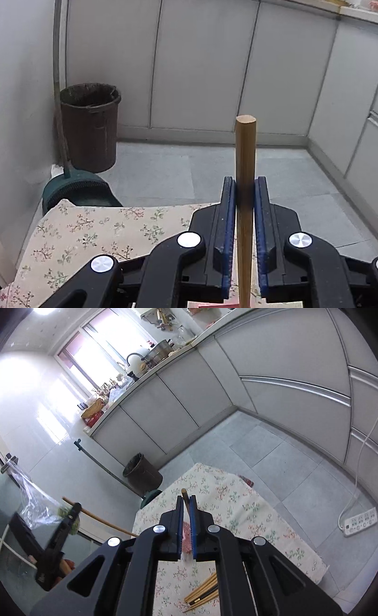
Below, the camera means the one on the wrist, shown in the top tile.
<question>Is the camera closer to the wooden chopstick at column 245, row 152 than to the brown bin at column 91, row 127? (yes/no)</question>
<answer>yes</answer>
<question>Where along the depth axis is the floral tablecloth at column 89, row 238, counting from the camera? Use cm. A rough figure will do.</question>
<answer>50 cm</answer>
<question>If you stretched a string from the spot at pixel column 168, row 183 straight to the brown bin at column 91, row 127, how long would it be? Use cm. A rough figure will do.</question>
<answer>37 cm</answer>
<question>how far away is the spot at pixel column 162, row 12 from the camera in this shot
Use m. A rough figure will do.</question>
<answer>1.01 m</answer>
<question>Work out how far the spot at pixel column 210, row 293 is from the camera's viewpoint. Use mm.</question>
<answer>70 mm</answer>
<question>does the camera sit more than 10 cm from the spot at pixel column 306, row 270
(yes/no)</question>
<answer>no</answer>
